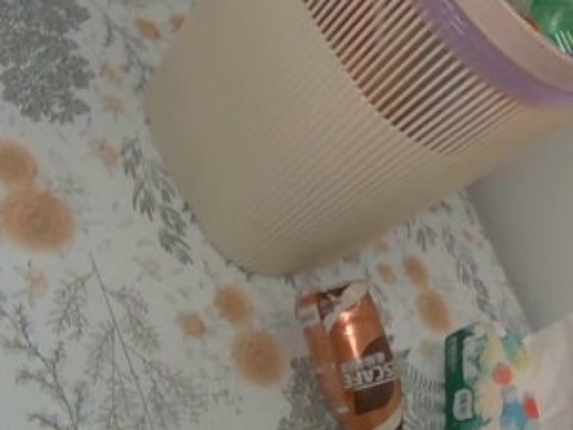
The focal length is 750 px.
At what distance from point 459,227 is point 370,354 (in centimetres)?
27.1

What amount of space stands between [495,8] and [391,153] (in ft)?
0.390

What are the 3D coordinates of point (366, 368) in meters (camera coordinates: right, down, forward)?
(0.056, 0.105, 0.518)

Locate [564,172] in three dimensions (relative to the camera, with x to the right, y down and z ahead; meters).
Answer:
(0.288, -0.044, 0.746)

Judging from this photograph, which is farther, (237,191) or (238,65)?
(237,191)

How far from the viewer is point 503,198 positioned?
31.72 inches

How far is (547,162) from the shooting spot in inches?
30.00

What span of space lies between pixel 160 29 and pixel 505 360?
399 millimetres

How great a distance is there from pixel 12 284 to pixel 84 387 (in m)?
0.075

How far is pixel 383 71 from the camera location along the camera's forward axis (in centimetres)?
40.7

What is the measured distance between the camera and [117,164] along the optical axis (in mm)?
562

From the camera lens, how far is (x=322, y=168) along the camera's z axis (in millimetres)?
471

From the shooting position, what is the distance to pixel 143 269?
53.0 centimetres

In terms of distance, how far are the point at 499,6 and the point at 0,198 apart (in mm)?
329

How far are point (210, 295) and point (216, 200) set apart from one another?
0.221ft

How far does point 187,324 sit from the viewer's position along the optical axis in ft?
1.728

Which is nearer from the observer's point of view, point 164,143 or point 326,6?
point 326,6

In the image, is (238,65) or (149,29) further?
(149,29)

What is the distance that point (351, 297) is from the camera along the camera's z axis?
534mm

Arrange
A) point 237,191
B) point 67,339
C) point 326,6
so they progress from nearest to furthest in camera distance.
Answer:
point 326,6 < point 67,339 < point 237,191

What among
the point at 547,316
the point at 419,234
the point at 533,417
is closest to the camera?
the point at 533,417

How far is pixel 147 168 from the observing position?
1.886 feet

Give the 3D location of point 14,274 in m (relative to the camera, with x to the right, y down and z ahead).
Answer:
(-0.160, 0.035, 0.481)
